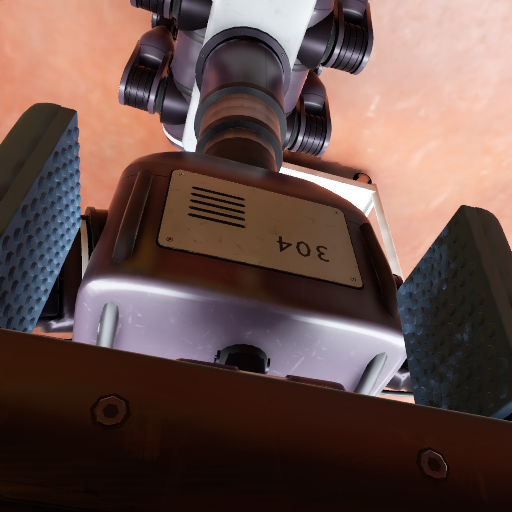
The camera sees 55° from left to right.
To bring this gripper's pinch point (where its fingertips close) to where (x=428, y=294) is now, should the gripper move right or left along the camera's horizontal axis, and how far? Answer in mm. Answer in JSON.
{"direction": "right", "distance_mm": 45}

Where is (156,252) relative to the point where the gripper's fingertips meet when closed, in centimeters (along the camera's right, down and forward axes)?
(-8.7, 0.8, 29.2)

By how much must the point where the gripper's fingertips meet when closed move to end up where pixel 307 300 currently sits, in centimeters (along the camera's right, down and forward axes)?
(4.4, 5.1, 30.2)

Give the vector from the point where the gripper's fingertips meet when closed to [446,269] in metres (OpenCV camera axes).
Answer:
(0.047, 0.015, -0.007)

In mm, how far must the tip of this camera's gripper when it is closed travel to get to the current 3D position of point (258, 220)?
371

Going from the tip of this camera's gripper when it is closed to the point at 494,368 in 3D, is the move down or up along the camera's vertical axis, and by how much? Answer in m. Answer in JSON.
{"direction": "down", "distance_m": 0.034}

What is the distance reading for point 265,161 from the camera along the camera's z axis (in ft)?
2.346

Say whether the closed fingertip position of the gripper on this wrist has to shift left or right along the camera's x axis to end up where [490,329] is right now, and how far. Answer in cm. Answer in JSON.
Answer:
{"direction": "right", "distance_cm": 4.7}

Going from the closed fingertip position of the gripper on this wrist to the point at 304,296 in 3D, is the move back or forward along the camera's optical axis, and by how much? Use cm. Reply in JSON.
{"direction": "forward", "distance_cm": 30.5}

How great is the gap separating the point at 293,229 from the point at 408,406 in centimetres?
43.9

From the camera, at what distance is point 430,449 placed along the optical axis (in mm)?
68

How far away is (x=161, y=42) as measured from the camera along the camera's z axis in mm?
1138

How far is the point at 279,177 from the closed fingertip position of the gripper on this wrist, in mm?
476

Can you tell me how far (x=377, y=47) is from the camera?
5.127 ft

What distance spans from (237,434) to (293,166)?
1.715 meters

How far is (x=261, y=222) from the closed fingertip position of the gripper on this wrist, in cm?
36.9

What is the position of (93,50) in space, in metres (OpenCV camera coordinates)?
(-0.523, -0.662, 1.574)

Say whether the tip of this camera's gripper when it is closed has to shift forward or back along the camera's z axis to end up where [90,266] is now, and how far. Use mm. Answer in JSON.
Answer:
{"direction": "forward", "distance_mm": 282}

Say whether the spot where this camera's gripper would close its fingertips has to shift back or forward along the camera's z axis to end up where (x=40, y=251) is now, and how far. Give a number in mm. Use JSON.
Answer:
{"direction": "back", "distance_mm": 27}

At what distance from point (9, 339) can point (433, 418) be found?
0.196 feet
